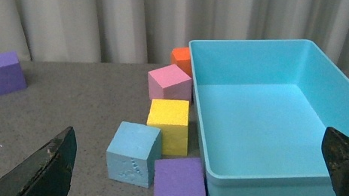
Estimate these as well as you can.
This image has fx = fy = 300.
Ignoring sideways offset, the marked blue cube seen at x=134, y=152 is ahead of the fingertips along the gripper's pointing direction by 0.21 m.
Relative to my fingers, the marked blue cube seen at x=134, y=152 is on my left.
